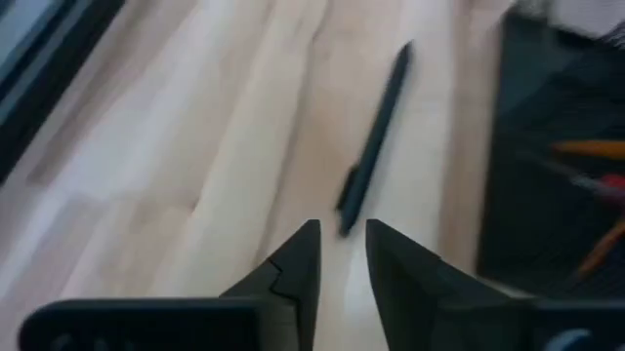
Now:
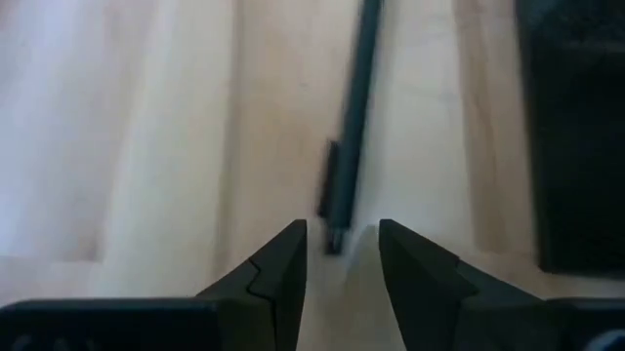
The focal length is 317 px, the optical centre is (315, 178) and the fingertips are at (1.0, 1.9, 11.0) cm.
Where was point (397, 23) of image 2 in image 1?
[411, 96]
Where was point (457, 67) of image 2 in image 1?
[445, 134]
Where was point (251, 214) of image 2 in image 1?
[293, 208]
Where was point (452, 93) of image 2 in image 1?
[438, 150]
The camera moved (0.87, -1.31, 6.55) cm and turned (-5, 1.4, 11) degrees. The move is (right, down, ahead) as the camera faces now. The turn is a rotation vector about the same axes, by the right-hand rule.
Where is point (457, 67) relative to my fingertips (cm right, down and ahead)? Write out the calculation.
Match in image 1: (445, 134)
Lens distortion: small
Corrected for the turn = (445, 134) rotated by (5, -1.4, -11) degrees = (425, 82)
Parallax in x = 425 - 457 = -32 px
Pixels from centre = 425 - 315 = 110 px
Depth = (focal length × move right - pixels from centre × move ahead) / parallax = (317 × 0.87 - 110 × 6.55) / (-32) = (275.79 - 720.5) / (-32) = -444.71 / (-32) = 13.9 cm
Right of the camera = (x - centre x) × depth / focal length = (457 - 315) × 13.9 / 317 = 6.2 cm
Down from the camera = (y - centre y) × depth / focal length = (67 - 178) × 13.9 / 317 = -4.9 cm
Offset = (right, down, depth) - fingertips = (6.2, -4.9, 13.9) - (1.0, 1.9, 11.0) = (5.2, -6.8, 2.9) cm
Between the fingers? no
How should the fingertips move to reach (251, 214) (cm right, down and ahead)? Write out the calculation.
Match in image 1: (293, 208)
Lens distortion: small
Corrected for the turn = (293, 208) rotated by (5, -1.4, -11) degrees = (289, 185)
Parallax in x = 289 - 251 = 38 px
Pixels from centre = 289 - 315 = -26 px
Depth = (focal length × move right - pixels from centre × move ahead) / parallax = (317 × 0.87 - (-26) × 6.55) / 38 = (275.79 - (-170.3)) / 38 = 446.09 / 38 = 11.7 cm
Right of the camera = (x - centre x) × depth / focal length = (251 - 315) × 11.7 / 317 = -2.4 cm
Down from the camera = (y - centre y) × depth / focal length = (214 - 178) × 11.7 / 317 = 1.3 cm
Offset = (right, down, depth) - fingertips = (-2.4, 1.3, 11.7) - (1.0, 1.9, 11.0) = (-3.4, -0.6, 0.7) cm
Between the fingers? maybe
